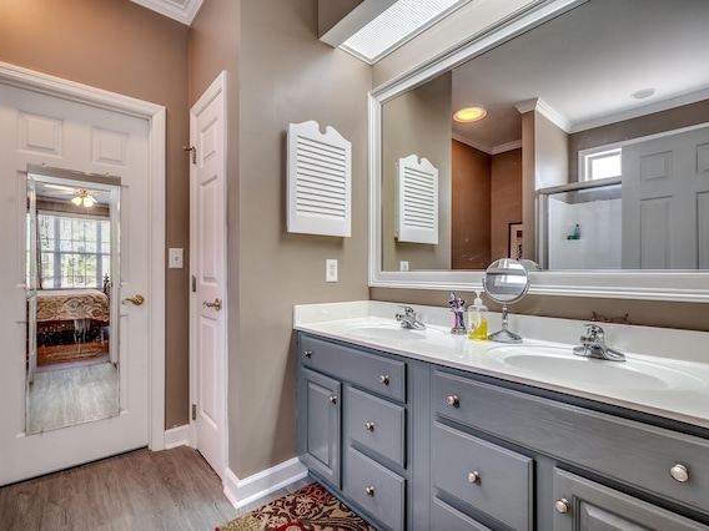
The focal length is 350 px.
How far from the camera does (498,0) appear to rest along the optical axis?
5.22 feet

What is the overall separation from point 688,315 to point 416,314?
110cm

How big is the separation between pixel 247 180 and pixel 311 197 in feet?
1.12

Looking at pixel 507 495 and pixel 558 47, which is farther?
pixel 558 47

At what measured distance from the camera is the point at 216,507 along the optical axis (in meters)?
1.64

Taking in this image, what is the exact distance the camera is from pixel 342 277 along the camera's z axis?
2.08m

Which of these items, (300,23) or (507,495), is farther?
(300,23)

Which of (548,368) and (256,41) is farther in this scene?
(256,41)

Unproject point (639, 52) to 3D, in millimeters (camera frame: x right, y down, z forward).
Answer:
(1031, -768, 1225)

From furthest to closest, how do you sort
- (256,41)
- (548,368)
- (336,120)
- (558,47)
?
(336,120) → (256,41) → (558,47) → (548,368)

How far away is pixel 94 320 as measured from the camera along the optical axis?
204cm

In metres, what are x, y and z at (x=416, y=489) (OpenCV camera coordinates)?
(0.22, 0.80, 1.23)

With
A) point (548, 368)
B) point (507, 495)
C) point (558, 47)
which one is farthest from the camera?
point (558, 47)

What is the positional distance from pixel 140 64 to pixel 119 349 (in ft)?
5.65

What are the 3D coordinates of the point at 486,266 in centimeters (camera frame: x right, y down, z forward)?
(65, 0, 169)

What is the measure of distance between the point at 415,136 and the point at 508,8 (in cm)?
72

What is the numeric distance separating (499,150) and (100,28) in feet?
7.56

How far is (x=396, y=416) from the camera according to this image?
1.30 meters

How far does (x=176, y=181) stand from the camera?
2238 mm

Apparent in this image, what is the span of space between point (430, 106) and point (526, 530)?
1.93 meters

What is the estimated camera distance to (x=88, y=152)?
201cm

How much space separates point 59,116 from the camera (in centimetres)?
192

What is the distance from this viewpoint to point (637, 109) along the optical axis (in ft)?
4.07
